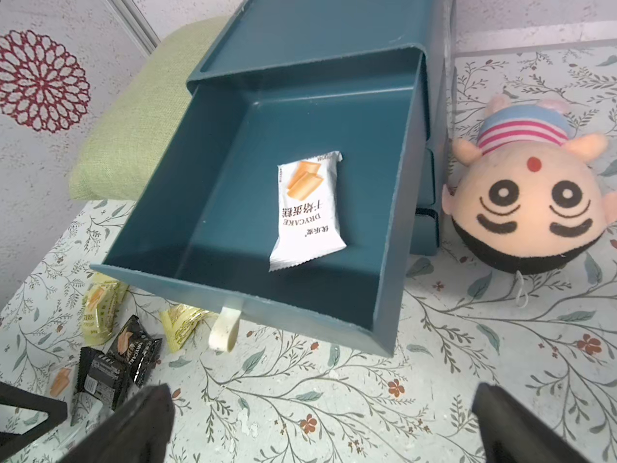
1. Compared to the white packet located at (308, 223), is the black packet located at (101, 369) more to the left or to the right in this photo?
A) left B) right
A
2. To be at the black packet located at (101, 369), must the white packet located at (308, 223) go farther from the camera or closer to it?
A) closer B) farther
B
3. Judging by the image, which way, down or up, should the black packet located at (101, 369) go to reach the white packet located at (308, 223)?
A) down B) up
B
